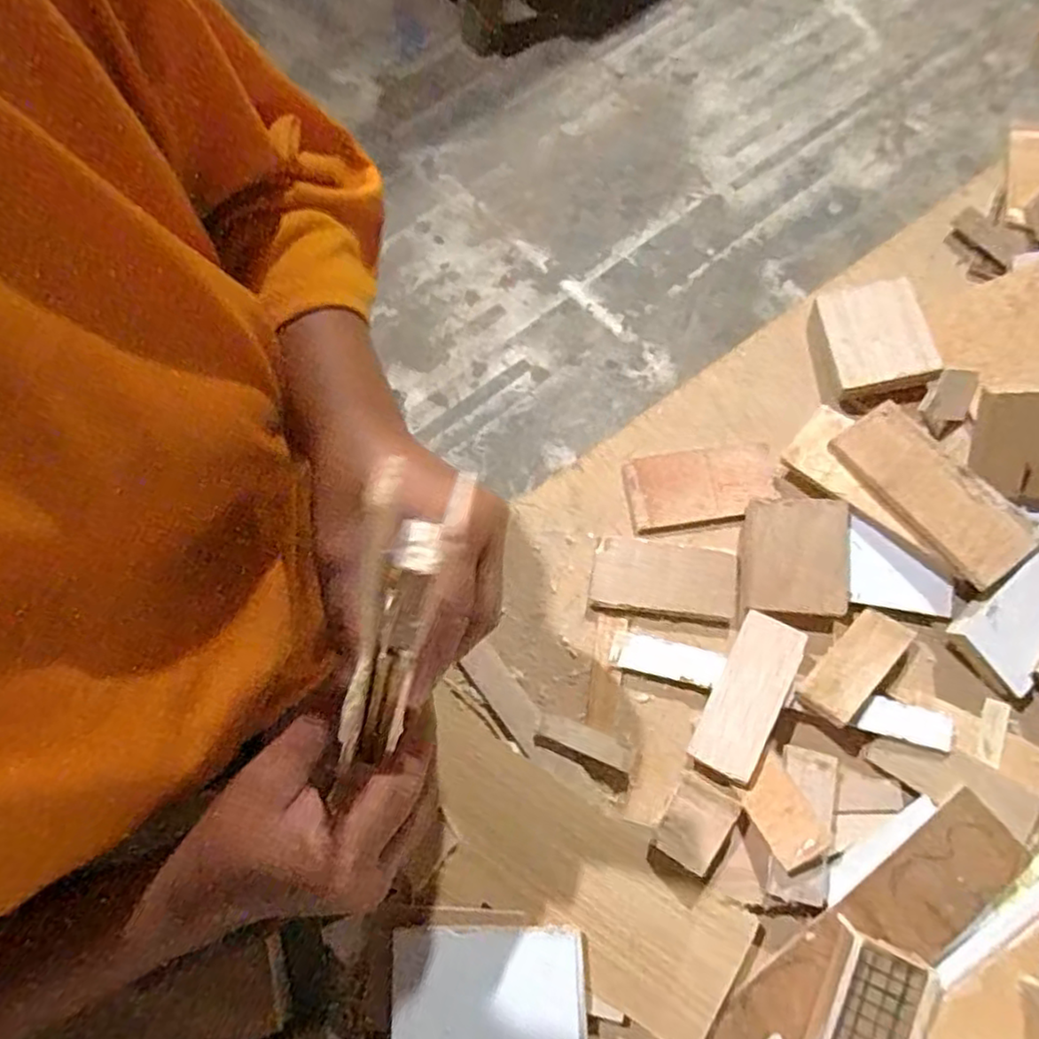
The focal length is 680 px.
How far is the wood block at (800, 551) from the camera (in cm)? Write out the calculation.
Opposite edges: (792, 498), (793, 618)
Real span ≈ 7.7 cm
Apparent span = √((793 − 792)² + (618 − 498)²) = 120 px
Distance = focal length × real span ÷ apparent span = 680 × 7.7 ÷ 120 = 43.6 cm
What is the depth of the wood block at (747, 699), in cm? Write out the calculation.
Opposite edges: (780, 621), (713, 774)
Real span ≈ 10.0 cm
Apparent span = √((780 − 713)² + (774 − 621)²) = 167 px
Distance = focal length × real span ÷ apparent span = 680 × 10.0 ÷ 167 = 40.7 cm
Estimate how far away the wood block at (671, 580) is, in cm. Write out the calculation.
Opposite edges: (591, 570), (737, 588)
Real span ≈ 9.5 cm
Apparent span = √((737 − 591)² + (588 − 570)²) = 147 px
Distance = focal length × real span ÷ apparent span = 680 × 9.5 ÷ 147 = 43.9 cm
